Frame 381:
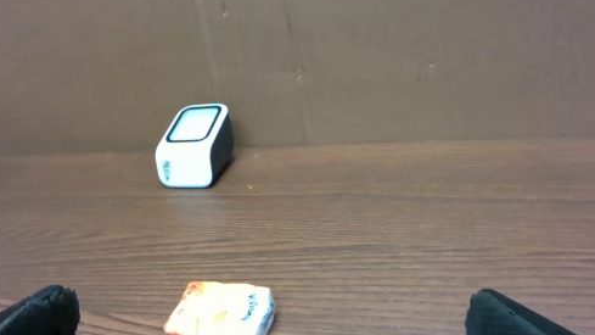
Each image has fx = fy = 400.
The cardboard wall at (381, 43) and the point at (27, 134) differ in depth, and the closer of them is the cardboard wall at (381, 43).
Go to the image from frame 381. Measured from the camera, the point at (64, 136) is 0.813 m away.
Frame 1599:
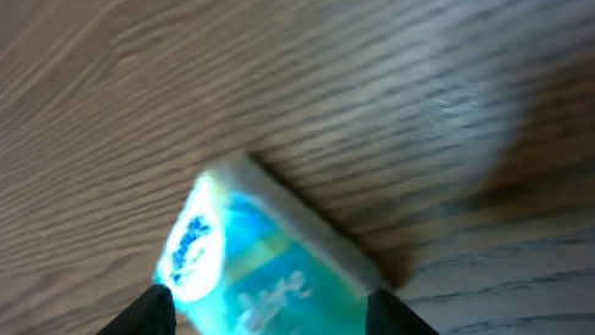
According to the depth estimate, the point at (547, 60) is 0.098 m from the camera.
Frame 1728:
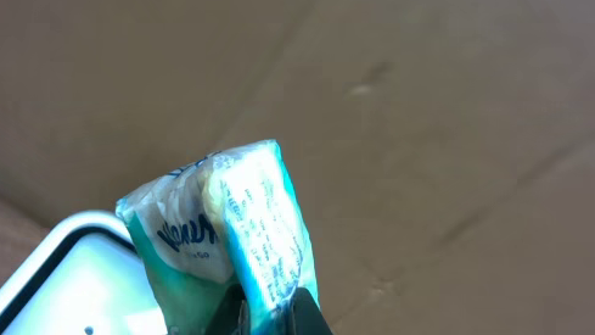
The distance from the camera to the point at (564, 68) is 0.177 m.
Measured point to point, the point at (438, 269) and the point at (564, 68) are 0.138 m apart.
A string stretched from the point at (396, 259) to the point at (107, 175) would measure 0.199 m.
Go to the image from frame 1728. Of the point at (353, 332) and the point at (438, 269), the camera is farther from the point at (353, 332).
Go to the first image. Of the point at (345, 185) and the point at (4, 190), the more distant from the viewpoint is the point at (4, 190).
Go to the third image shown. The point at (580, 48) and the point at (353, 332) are 0.239 m apart.
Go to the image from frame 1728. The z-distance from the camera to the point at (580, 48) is 0.172 m.
